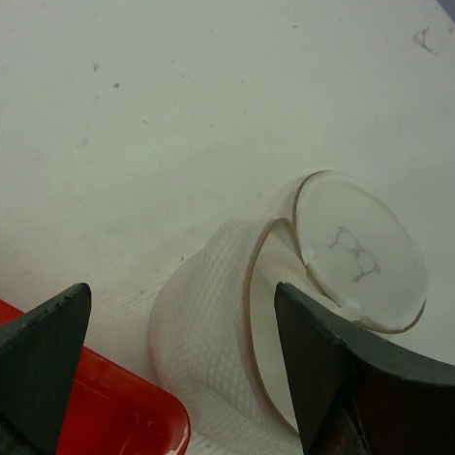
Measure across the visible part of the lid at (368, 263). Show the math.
Physical size ≈ 16.9 cm
Edges: (303, 183), (414, 320)
Size in pixels = √((414 - 303)² + (320 - 183)²) = 176 px
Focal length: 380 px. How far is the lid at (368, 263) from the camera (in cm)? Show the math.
Distance = focal length × physical size / size in pixels = 380 × 16.9 / 176 = 36.5 cm
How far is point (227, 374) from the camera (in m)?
0.179
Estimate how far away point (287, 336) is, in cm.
13.2
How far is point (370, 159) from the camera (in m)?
0.422
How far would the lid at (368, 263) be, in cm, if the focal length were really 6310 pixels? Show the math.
Distance = focal length × physical size / size in pixels = 6310 × 16.9 / 176 = 605.9 cm
